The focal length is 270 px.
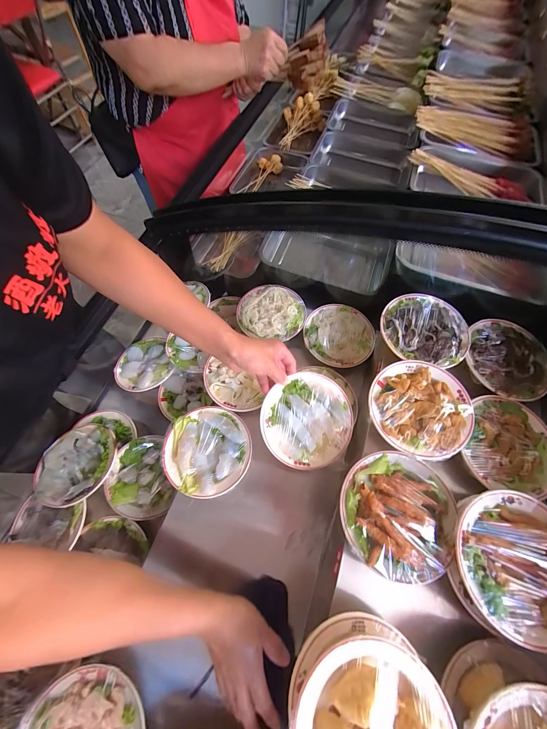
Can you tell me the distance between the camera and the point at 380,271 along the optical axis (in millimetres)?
677

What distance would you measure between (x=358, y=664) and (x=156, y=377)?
22.10 inches

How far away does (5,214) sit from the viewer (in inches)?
7.05

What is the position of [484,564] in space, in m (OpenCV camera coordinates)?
(0.243, 0.230, 0.312)

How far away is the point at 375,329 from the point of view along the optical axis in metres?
0.588

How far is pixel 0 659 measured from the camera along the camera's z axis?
235 mm

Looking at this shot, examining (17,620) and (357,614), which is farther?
(357,614)

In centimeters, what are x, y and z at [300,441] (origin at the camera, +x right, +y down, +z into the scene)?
(4.3, 12.5, 43.8)

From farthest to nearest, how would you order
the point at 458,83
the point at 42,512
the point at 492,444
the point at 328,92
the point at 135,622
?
the point at 328,92
the point at 458,83
the point at 42,512
the point at 492,444
the point at 135,622

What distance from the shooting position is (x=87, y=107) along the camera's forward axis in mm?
815

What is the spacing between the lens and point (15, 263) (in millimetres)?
195

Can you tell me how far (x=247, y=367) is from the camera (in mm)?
400

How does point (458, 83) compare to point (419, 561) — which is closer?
point (419, 561)

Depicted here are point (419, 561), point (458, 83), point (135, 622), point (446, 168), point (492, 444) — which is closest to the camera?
point (135, 622)

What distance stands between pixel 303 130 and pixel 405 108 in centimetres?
41.6

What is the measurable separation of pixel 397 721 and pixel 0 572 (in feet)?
1.297

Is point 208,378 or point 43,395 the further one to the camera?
point 208,378

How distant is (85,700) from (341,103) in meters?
1.598

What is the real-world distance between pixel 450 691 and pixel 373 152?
1.227 m

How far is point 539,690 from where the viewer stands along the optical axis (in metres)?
0.266

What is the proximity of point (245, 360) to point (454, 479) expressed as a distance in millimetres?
350

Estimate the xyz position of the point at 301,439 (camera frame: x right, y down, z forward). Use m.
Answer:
(0.045, 0.121, 0.439)

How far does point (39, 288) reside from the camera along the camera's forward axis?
21.9cm
